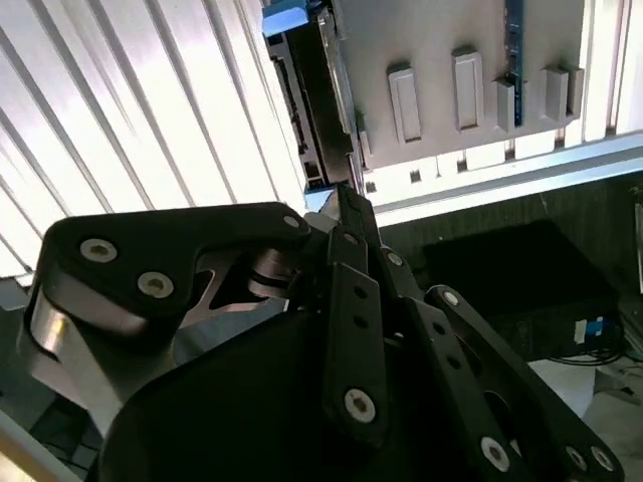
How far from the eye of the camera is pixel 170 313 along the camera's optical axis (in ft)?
0.230

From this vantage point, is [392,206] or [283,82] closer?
[283,82]

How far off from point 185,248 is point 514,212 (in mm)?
1300

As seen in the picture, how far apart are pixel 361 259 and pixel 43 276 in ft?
0.245

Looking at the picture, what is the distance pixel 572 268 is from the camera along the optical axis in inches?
42.23

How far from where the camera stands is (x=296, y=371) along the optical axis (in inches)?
2.90

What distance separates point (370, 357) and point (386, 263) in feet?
0.154

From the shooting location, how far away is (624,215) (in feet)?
4.025

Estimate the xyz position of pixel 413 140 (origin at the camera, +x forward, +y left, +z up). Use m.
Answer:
(0.304, -0.071, 0.075)

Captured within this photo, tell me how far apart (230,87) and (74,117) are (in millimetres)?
131

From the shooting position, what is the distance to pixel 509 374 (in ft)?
0.316

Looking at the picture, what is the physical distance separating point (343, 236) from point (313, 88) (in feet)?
0.231

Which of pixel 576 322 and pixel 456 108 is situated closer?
pixel 456 108

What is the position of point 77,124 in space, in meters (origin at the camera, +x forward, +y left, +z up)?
(0.319, 0.197, 0.093)

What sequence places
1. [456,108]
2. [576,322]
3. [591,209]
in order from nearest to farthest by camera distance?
[456,108] → [576,322] → [591,209]

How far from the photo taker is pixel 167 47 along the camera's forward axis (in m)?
0.289

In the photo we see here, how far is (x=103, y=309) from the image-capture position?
0.068m

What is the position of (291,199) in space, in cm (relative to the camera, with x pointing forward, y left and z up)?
(35.3, 2.5, 3.5)

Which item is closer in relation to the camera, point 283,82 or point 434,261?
point 283,82

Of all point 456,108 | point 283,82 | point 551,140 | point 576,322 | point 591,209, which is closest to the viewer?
point 283,82

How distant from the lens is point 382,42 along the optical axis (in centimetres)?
27.5

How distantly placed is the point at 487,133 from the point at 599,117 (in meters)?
0.089

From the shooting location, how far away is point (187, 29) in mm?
282
